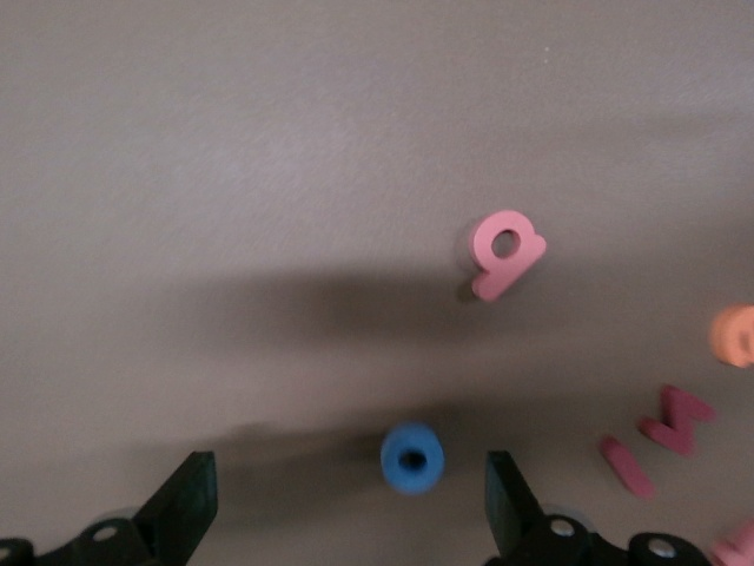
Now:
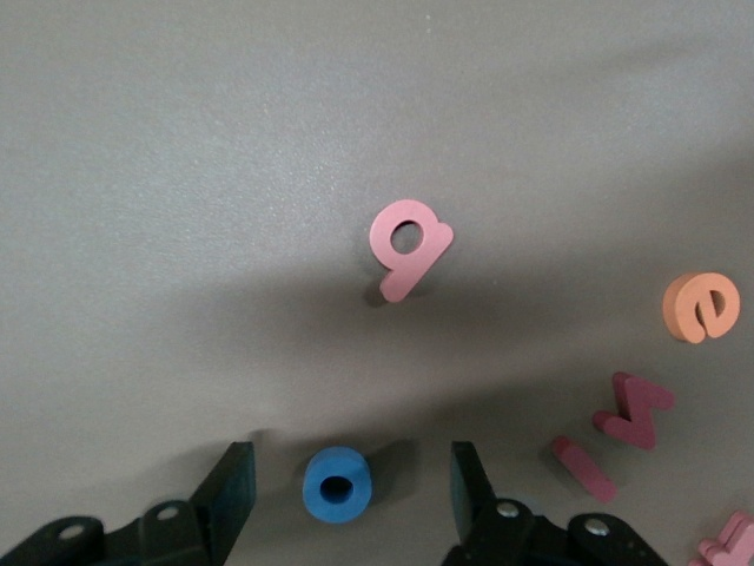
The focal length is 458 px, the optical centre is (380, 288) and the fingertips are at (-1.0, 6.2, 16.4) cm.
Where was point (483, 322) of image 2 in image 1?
[557, 327]
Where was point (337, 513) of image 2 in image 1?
[412, 484]
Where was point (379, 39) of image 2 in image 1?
[500, 62]
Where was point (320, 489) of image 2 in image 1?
[398, 461]
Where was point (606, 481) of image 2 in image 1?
[645, 480]
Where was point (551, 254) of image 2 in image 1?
[623, 273]
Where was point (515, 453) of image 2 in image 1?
[563, 447]
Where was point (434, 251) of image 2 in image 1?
[527, 260]
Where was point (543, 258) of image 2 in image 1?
[616, 277]
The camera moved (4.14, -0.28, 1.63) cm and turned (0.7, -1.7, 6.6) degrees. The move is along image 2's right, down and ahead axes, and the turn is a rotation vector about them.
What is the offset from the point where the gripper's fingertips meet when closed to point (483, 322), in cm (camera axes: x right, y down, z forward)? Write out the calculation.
Match in image 1: (557, 327)
Lens distortion: small
Without the rotation = (557, 327) rotated by (-0.7, 1.7, -6.6) degrees = (577, 311)
Shift in x = 577 − 483 = 94 px
Pixels from centre = 577 − 380 = 197 px
Depth = (focal length × move right − pixels from centre × move ahead) / shift = (458 × 4.14 − 197 × 1.63) / 94 = (1896.12 − 321.11) / 94 = 1575.01 / 94 = 16.8 cm
Right of the camera = (x − centre x) × depth / focal length = (483 − 380) × 16.8 / 458 = 3.8 cm
Down from the camera = (y − centre y) × depth / focal length = (322 − 288) × 16.8 / 458 = 1.2 cm
Offset = (right, down, depth) − fingertips = (3.8, 1.2, 16.8) − (-1.0, 6.2, 16.4) = (4.8, -5.0, 0.4) cm
Would closing now pinch that exact spot? no
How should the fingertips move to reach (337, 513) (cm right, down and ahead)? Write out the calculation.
Match in image 1: (412, 484)
Lens distortion: small
Without the rotation = (412, 484) rotated by (-0.7, 1.7, -6.6) degrees = (449, 485)
Shift in x = 449 − 337 = 112 px
Pixels from centre = 449 − 380 = 69 px
Depth = (focal length × move right − pixels from centre × move ahead) / shift = (458 × 4.14 − 69 × 1.63) / 112 = (1896.12 − 112.47) / 112 = 1783.65 / 112 = 15.9 cm
Right of the camera = (x − centre x) × depth / focal length = (337 − 380) × 15.9 / 458 = -1.5 cm
Down from the camera = (y − centre y) × depth / focal length = (513 − 288) × 15.9 / 458 = 7.8 cm
Offset = (right, down, depth) − fingertips = (-1.5, 7.8, 15.9) − (-1.0, 6.2, 16.4) = (-0.5, 1.6, -0.5) cm
Would closing now pinch that exact spot? maybe
